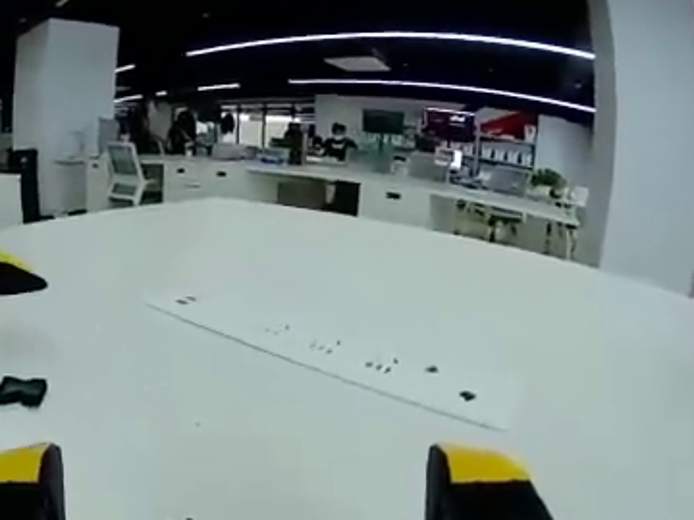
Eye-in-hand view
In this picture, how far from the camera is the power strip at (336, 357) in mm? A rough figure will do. 269
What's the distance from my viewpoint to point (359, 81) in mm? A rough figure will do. 4800
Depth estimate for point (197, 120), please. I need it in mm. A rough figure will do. 4516
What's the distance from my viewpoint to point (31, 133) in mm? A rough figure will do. 3593
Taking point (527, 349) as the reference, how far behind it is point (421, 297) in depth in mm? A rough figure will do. 96
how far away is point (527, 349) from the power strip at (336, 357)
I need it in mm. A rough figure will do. 167
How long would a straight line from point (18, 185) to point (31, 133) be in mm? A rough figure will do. 3096
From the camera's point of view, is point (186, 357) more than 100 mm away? yes
